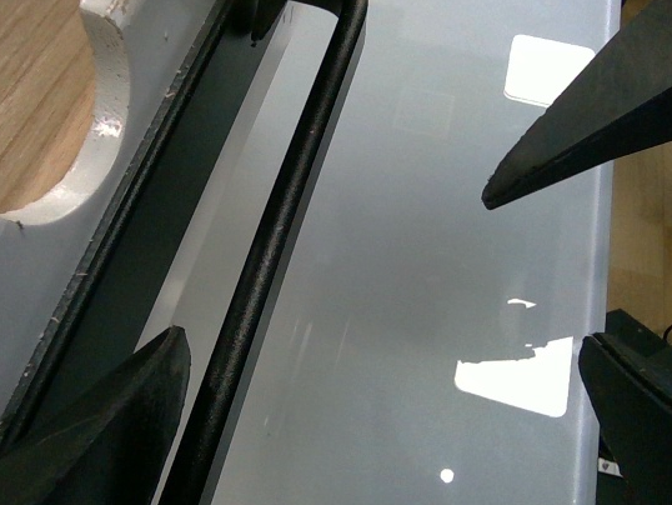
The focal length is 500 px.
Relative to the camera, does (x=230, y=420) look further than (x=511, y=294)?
No

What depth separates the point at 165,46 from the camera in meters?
0.107

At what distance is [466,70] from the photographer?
1.131ft

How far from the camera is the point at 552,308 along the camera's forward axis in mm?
277

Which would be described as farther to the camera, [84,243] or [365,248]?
[365,248]

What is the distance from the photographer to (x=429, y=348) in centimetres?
27.0

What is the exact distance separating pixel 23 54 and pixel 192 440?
0.166 metres

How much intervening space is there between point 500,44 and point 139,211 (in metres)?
0.328

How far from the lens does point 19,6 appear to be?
0.189 m

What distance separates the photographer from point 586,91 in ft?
0.445

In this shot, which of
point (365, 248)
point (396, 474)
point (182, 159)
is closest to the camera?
point (182, 159)

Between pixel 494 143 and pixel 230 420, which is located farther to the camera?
pixel 494 143

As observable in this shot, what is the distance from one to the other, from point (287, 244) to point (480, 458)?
0.191 meters

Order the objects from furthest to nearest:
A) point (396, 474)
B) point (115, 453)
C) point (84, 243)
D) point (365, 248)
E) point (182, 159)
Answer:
point (365, 248)
point (396, 474)
point (182, 159)
point (84, 243)
point (115, 453)

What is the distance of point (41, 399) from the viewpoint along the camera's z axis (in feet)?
0.285

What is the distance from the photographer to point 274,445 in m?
0.253

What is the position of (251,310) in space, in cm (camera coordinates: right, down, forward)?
(-1.7, 1.2, 10.1)

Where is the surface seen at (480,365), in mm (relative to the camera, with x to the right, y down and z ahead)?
(77, 60, 266)

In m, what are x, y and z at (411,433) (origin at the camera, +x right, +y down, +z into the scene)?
(0.038, 0.091, 0.253)

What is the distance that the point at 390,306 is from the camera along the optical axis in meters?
0.280

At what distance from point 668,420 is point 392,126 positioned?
27.3 centimetres

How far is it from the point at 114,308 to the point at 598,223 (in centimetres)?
28.4

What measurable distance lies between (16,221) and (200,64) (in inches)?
2.26
